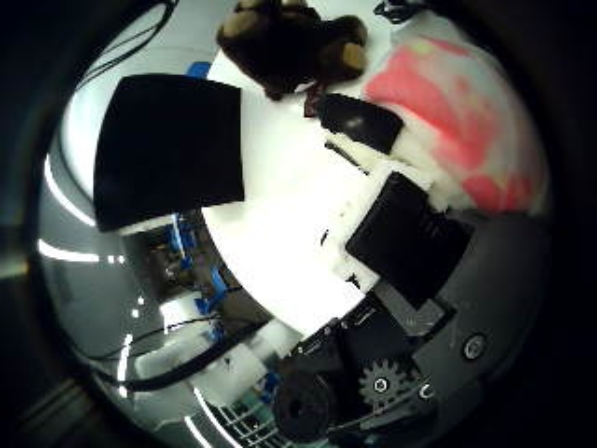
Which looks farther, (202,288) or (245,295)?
(202,288)

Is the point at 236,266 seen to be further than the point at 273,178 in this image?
Yes

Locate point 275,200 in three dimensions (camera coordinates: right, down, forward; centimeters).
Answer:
(-3.6, -3.4, 23.1)

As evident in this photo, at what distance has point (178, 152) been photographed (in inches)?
6.69

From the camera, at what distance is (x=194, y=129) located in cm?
18.3

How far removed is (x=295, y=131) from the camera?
0.177m

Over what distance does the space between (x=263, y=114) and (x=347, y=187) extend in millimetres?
197

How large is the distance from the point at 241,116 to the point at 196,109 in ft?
0.324

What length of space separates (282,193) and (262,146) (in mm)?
96

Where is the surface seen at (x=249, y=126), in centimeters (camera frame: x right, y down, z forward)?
(-9.5, -18.9, 23.7)

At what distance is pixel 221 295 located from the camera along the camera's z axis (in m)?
1.524

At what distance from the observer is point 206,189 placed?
0.220 meters

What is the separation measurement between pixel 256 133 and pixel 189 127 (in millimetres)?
124

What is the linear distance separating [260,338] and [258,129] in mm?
449

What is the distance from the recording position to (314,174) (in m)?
0.175

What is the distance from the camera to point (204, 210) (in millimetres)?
498

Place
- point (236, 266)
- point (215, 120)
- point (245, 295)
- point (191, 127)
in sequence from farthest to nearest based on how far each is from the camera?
point (245, 295) → point (236, 266) → point (215, 120) → point (191, 127)

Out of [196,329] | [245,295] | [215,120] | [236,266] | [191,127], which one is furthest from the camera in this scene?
[196,329]

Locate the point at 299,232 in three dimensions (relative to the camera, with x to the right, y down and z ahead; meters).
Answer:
(0.004, 0.017, 0.212)

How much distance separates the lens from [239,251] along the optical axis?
0.359 m

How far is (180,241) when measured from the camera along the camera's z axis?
161.9 centimetres

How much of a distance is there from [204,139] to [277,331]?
43.9 centimetres

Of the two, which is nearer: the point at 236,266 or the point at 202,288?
the point at 236,266
